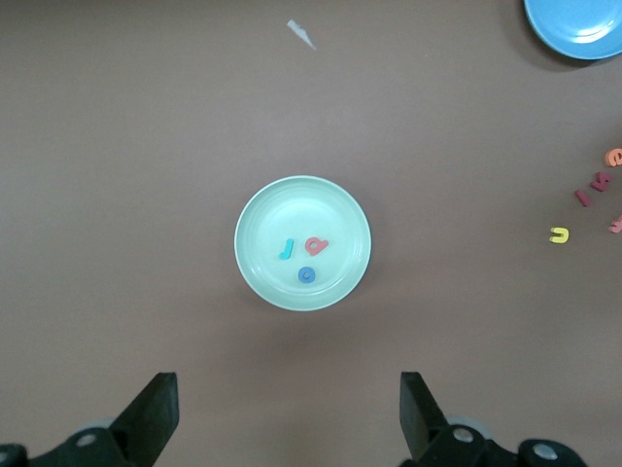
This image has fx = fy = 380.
Would you say the green plate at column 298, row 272 is less than 20 centimeters from the gripper's fingertips?
a. No
b. Yes
a
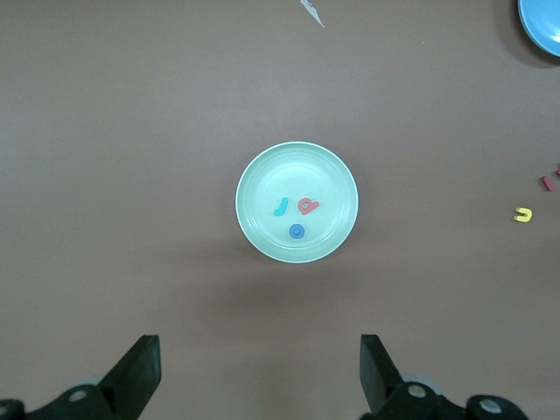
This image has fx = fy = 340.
Would you say the green plate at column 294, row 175 is less than 20 centimeters from the gripper's fingertips?
a. Yes
b. No
b
